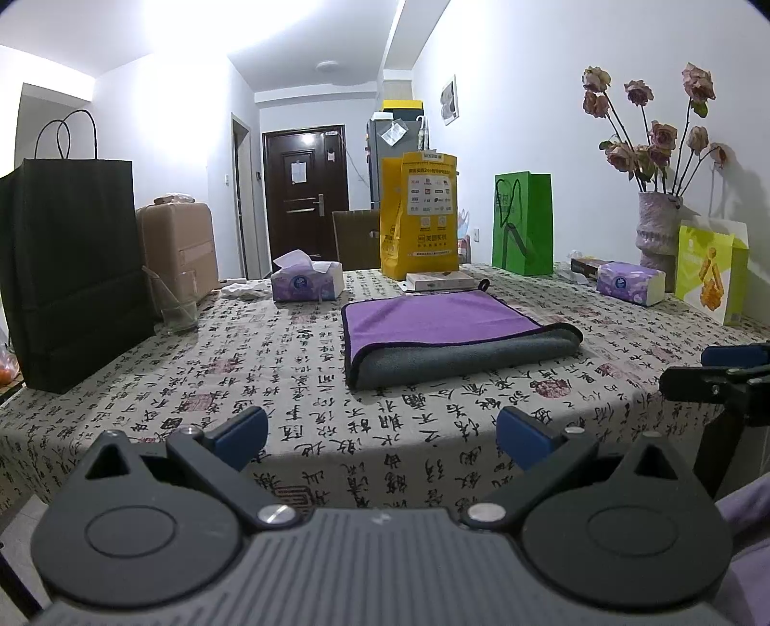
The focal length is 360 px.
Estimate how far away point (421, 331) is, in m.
0.514
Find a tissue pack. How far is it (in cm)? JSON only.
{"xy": [635, 283], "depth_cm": 58.7}
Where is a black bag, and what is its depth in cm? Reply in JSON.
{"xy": [76, 270], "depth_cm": 37.1}
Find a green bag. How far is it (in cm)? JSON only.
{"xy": [522, 231], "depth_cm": 85.0}
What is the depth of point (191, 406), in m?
0.339
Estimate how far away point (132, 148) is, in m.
2.397
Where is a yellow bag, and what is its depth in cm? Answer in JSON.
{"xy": [418, 207], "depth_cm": 80.1}
